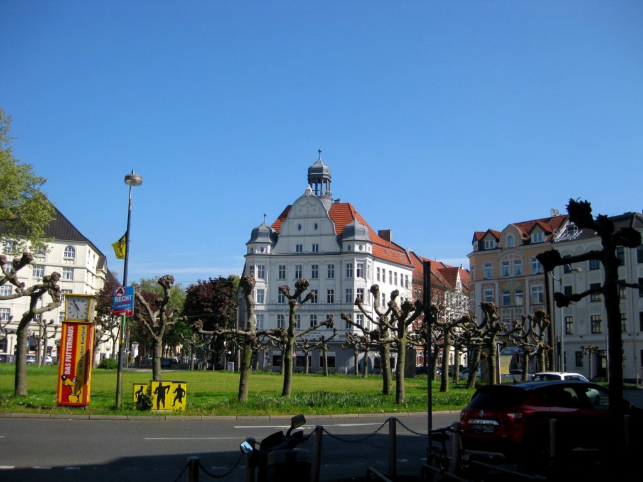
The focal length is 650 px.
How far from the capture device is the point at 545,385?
12383mm

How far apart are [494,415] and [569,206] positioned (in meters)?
4.33

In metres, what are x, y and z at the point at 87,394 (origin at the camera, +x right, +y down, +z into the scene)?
(-7.59, 4.98, 20.95)

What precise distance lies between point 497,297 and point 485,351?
102ft

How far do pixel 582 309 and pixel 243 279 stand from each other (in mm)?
52122

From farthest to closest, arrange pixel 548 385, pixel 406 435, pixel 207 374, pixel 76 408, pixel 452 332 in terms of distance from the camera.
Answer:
pixel 207 374, pixel 452 332, pixel 76 408, pixel 406 435, pixel 548 385

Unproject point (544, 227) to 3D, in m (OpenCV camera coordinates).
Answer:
(25.89, -1.57, 75.06)

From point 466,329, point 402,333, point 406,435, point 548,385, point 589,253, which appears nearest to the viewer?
point 589,253

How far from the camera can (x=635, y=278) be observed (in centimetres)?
6200

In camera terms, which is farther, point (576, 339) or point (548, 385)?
point (576, 339)

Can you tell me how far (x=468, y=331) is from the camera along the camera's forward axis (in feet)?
128

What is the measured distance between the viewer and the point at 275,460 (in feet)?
19.6

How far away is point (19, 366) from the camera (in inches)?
927

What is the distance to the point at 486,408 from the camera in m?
12.0

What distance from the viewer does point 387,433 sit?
17469 millimetres

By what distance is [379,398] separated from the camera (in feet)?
88.3

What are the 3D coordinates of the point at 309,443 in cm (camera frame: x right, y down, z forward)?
(-28, 458, 1459)

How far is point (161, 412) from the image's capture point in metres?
20.7

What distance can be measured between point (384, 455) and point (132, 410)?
10.4 meters

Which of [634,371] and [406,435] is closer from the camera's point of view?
[406,435]

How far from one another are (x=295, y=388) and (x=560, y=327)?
43639 mm

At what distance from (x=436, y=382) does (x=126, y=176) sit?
31.9 m

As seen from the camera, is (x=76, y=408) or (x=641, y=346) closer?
(x=76, y=408)
